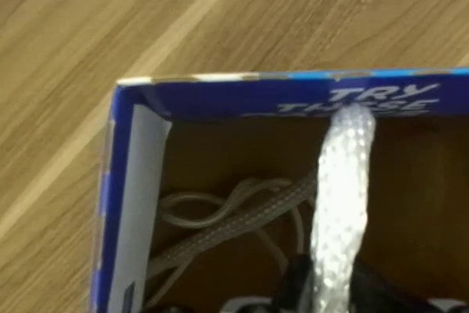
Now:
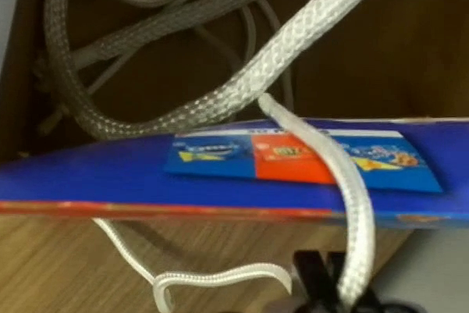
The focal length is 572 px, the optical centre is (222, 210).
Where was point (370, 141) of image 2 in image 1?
out of view
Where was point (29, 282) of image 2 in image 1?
out of view
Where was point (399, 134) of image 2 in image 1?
out of view
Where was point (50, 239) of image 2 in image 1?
out of view
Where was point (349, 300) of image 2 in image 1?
on the gripper
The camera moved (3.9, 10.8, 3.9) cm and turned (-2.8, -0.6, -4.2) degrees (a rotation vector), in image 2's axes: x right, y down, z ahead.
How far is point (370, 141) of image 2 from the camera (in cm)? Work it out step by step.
In image 1: out of view, so can't triangulate
Depth: about 19.5 cm
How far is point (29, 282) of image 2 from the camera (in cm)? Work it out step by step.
In image 1: out of view, so can't triangulate
Depth: about 36.7 cm
